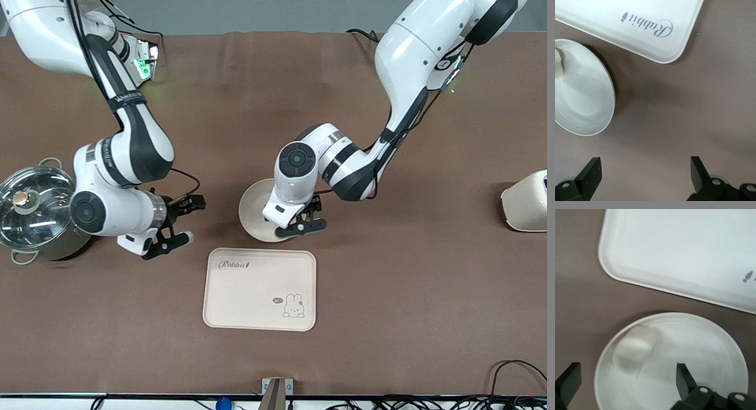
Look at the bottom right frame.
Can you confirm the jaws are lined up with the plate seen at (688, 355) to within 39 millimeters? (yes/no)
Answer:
no
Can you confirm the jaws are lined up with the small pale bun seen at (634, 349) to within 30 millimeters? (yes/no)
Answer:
yes
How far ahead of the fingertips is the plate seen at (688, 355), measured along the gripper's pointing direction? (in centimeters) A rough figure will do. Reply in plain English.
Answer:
Along where the gripper points, the separation between its tips and the plate seen at (688, 355) is 6 centimeters.
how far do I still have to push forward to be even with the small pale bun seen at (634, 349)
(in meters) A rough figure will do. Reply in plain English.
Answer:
Ignoring sideways offset, the small pale bun seen at (634, 349) is ahead of the fingertips along the approach axis by 0.04 meters.
